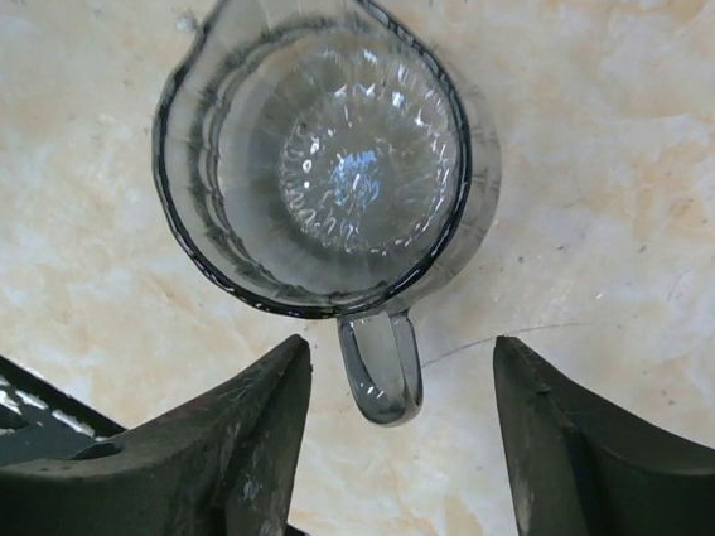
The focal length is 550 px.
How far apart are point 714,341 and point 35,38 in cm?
30.7

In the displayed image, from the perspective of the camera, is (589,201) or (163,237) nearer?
(589,201)

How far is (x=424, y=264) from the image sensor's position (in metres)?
0.132

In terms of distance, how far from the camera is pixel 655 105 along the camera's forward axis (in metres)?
0.206

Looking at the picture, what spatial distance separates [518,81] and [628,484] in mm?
186

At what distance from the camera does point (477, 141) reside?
0.217 meters

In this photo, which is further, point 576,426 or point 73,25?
point 73,25

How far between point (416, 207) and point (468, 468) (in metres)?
0.117

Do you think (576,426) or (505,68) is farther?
(505,68)

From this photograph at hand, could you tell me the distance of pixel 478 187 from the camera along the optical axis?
0.721 ft

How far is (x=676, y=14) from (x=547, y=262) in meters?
0.110

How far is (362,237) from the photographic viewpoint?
0.748 feet

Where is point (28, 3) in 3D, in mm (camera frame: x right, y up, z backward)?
(-130, 106, -232)

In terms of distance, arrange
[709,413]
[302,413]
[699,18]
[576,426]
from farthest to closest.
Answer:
1. [709,413]
2. [699,18]
3. [302,413]
4. [576,426]

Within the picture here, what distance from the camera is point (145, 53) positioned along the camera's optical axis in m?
0.229

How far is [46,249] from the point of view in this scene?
24.6 centimetres

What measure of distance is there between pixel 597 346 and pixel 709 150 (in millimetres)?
92

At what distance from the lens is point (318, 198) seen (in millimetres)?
228

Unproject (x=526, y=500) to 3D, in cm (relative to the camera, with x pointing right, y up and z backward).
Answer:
(3.5, -4.9, -11.1)

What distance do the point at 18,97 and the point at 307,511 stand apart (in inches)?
8.41

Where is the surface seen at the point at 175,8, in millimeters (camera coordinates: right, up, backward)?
(-71, 103, -224)

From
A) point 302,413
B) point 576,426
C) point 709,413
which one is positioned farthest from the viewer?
point 709,413

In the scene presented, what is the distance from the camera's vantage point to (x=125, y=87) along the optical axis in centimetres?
23.2
